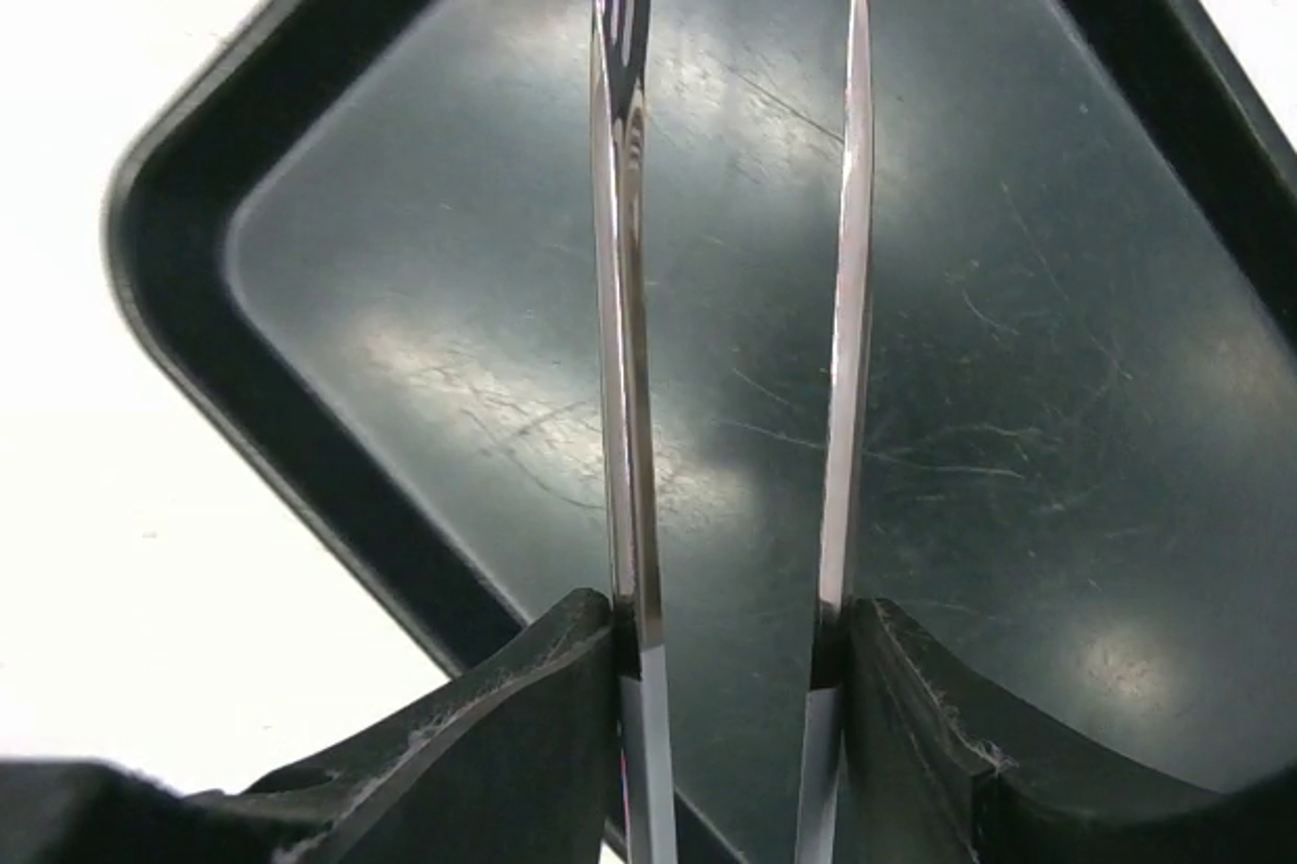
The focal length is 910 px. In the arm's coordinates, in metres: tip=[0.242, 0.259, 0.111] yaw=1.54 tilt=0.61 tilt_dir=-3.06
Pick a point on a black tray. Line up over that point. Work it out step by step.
Black tray: pixel (1199, 532)
Spot straight below the gripper: (762, 466)
Gap right in the picture ≈ 0.120 m
Gap up in the picture ≈ -0.016 m
Picture right, in the arm's axes = (cos(yaw), sin(yaw)) = (cos(1.54), sin(1.54)) = (0.031, 1.000)
Picture up, in the arm's axes = (-sin(yaw), cos(yaw)) = (-1.000, 0.031)
Move = gap right × picture right + gap up × picture up = 0.120 × (0.031, 1.000) + (-0.016) × (-1.000, 0.031) = (0.020, 0.120) m
Target = tip + move = (0.242, 0.259) + (0.020, 0.120) = (0.262, 0.379) m
Length of the move = √(0.020² + 0.120²) = 0.122 m
Already lined up (within 0.02 m)? 0.122 ≥ 0.02, so no
